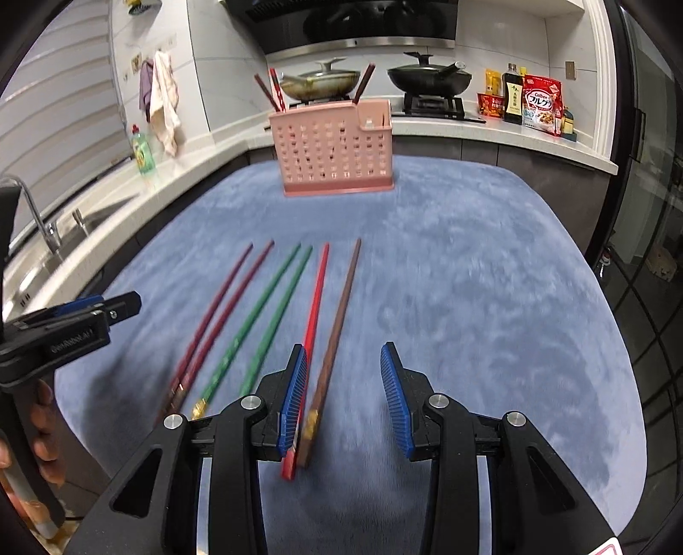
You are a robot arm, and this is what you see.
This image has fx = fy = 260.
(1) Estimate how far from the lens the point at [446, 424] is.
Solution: ~6.7cm
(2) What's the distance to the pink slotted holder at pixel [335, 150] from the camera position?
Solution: ~35.6cm
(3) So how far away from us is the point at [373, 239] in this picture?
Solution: ~29.9cm
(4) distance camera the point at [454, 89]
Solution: ~66.9cm
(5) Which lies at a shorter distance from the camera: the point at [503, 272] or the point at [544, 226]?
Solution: The point at [503, 272]
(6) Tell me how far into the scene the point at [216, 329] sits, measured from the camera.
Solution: ~22.0cm
